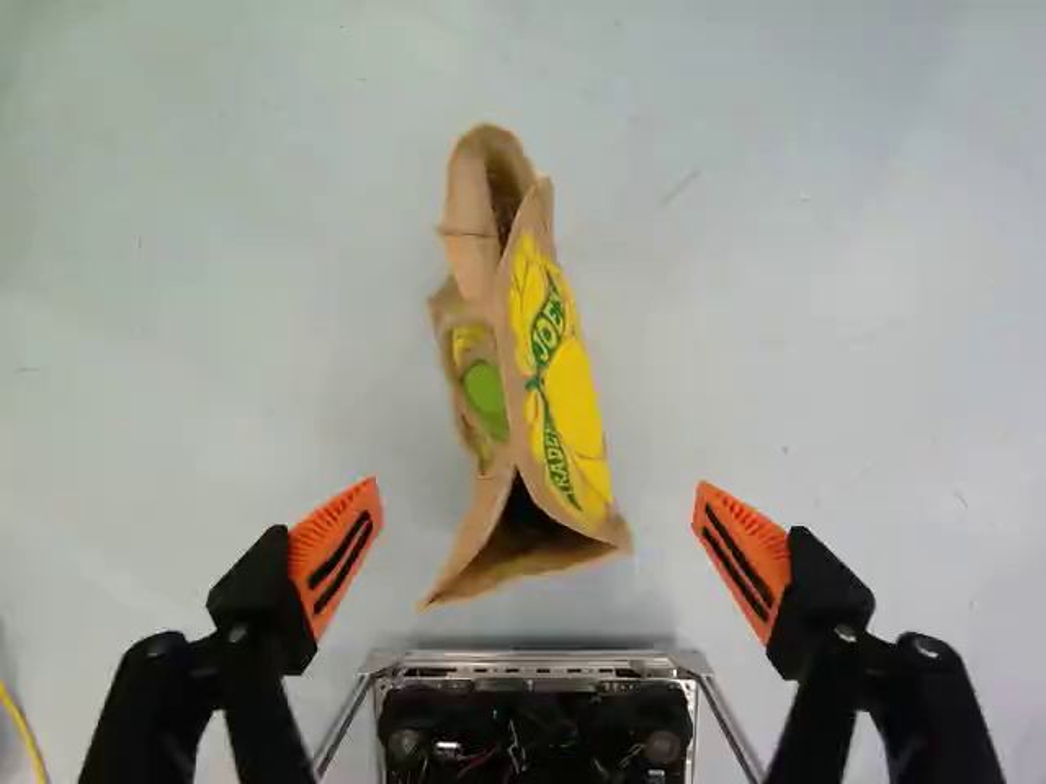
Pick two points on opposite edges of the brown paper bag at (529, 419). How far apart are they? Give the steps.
Actual size ≈ 37.8 cm
Edges: (527, 574), (534, 172)
Apparent size = sqrt((534 - 527)^2 + (574 - 172)^2) = 402 px
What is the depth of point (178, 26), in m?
0.60
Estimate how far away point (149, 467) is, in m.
0.67
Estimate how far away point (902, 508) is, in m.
0.69
